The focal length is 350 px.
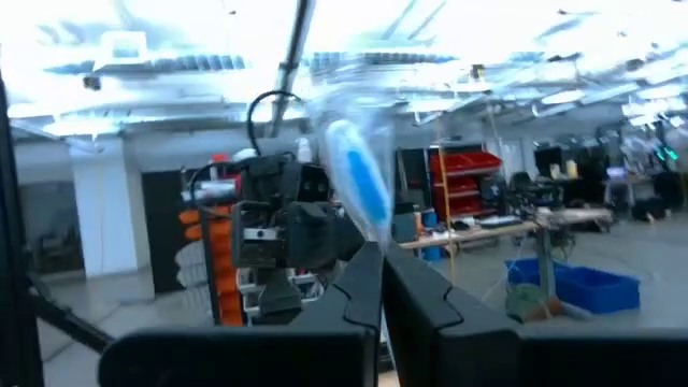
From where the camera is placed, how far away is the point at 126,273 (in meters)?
4.257

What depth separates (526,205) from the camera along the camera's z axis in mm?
2884

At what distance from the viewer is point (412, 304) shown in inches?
2.78

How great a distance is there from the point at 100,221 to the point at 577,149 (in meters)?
6.420

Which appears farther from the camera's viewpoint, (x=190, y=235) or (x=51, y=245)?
(x=51, y=245)

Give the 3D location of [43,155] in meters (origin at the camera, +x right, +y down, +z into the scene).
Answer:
(-3.699, -0.485, 4.191)

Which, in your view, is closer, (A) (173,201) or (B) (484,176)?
(A) (173,201)

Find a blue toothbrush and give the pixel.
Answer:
[357, 183]

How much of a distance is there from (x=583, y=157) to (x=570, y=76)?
1131 millimetres

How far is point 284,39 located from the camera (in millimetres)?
3200

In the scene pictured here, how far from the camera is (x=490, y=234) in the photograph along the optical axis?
2360 mm

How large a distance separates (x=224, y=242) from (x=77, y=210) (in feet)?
9.321

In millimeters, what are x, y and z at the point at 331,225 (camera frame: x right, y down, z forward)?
(-12, 26, 303)

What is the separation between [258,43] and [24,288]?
10.363 feet

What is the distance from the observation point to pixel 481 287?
11.083ft

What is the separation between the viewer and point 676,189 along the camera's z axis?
4.597 m

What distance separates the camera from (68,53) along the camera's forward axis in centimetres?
311.7

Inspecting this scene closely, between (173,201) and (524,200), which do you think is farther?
(173,201)
